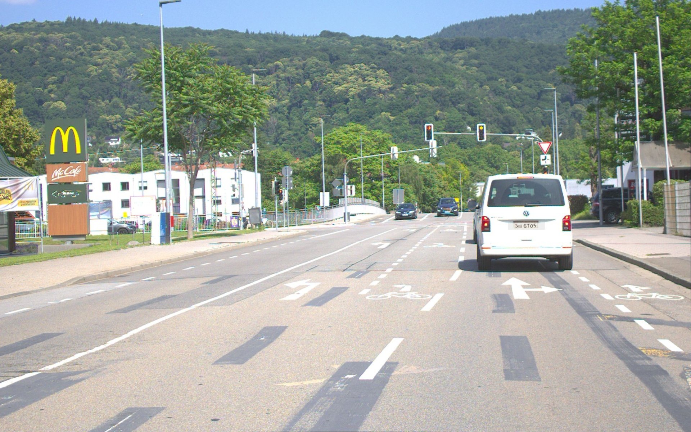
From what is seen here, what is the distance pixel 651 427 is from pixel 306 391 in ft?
8.95

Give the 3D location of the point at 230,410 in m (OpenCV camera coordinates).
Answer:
(-0.80, 1.40, 8.75)

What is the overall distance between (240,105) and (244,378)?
4375 centimetres

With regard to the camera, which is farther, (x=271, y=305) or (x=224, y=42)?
(x=224, y=42)

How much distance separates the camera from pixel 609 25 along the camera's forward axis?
5517cm

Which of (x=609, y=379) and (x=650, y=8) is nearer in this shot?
(x=609, y=379)

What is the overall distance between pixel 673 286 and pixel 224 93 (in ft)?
117

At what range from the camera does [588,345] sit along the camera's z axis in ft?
40.4

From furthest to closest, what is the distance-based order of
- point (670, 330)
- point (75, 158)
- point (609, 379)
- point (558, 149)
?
1. point (558, 149)
2. point (75, 158)
3. point (670, 330)
4. point (609, 379)

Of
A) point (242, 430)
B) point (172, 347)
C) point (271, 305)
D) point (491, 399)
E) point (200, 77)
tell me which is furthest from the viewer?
point (200, 77)

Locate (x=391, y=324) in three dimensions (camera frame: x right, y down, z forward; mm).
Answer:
(558, 1304, 14326)

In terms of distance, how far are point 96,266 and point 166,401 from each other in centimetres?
2042

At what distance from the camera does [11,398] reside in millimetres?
9707

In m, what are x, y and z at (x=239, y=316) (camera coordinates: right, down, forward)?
(-1.31, 1.32, 15.62)

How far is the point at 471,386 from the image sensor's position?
32.0 feet

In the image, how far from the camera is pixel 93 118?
44.5 m

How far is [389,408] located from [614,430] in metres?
1.65

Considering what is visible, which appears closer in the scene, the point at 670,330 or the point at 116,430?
the point at 116,430

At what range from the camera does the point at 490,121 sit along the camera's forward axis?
2905 inches

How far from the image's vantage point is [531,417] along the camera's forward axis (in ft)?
27.6

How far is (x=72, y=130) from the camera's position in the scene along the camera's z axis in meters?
44.5

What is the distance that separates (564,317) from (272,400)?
667 cm

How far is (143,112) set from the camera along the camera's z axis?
5379cm
